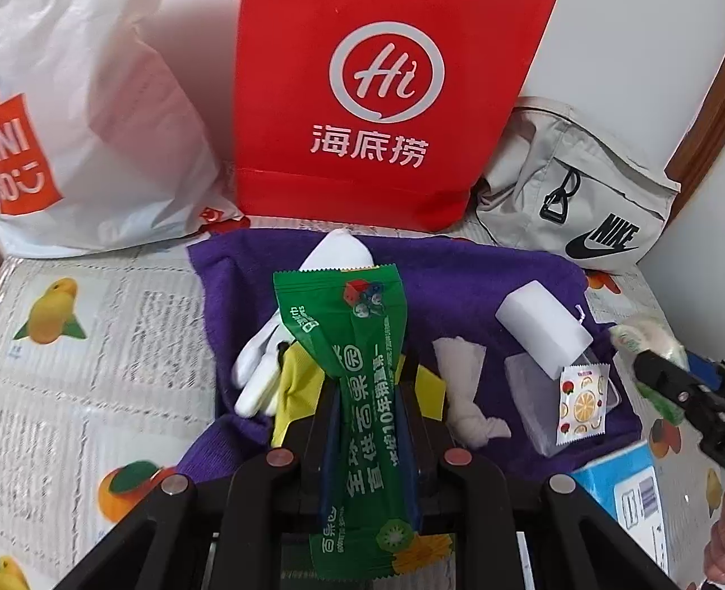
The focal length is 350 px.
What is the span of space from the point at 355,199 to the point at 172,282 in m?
0.18

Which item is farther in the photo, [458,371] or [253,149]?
[253,149]

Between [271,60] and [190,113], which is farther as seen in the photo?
[190,113]

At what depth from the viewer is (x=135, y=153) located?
18.4cm

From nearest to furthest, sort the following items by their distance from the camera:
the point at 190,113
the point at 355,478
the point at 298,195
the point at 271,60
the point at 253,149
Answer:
the point at 355,478 → the point at 271,60 → the point at 190,113 → the point at 253,149 → the point at 298,195

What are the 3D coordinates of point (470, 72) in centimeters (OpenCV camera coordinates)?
(8.3, -17.2, 21.7)

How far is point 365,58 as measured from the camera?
206mm

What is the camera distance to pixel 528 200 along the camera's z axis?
1.090ft

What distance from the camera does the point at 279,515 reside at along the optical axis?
0.06 meters

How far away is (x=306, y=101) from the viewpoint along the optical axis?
0.762 ft

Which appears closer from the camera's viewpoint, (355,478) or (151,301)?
(355,478)

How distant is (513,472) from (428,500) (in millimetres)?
179

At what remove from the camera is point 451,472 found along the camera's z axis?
0.07 meters

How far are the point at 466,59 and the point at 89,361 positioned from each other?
0.36 meters

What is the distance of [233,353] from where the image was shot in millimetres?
202

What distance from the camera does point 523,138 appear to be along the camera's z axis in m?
0.30

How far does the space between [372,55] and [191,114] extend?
0.15 metres

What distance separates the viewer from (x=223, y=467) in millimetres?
150

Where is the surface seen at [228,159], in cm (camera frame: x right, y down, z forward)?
(-12.8, -13.0, 29.3)

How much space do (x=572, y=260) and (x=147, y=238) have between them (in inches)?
17.94

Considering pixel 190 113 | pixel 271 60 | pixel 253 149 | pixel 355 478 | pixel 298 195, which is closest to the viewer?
pixel 355 478

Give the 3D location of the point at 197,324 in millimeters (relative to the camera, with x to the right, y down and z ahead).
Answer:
(-123, 22, 235)

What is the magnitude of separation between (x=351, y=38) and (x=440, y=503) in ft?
0.86
